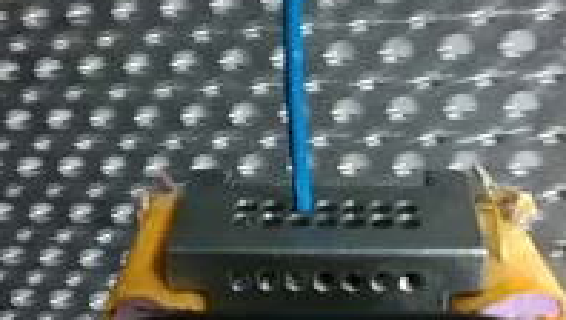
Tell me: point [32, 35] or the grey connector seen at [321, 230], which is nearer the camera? grey connector seen at [321, 230]
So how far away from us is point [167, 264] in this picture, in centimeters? 11.3
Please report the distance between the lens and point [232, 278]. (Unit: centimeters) 11.3
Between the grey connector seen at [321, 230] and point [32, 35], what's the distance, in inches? 10.1
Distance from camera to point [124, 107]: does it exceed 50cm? nope
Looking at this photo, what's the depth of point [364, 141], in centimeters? 30.4
